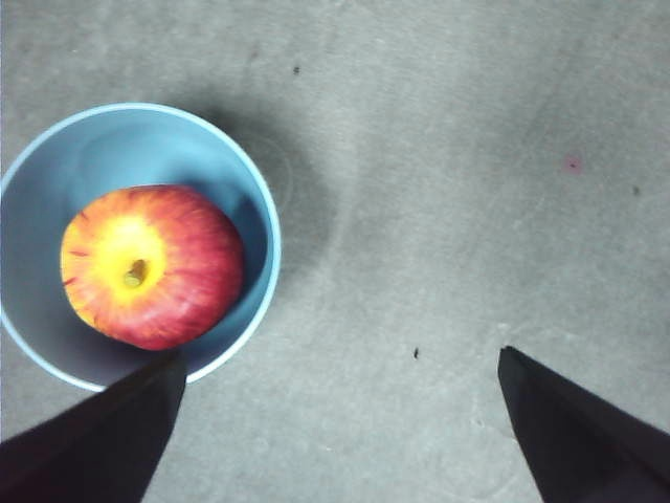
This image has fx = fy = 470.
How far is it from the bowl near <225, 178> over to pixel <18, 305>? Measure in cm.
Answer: 10.3 cm
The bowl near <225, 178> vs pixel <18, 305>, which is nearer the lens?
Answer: Pixel <18, 305>
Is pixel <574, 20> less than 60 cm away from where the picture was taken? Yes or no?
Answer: Yes
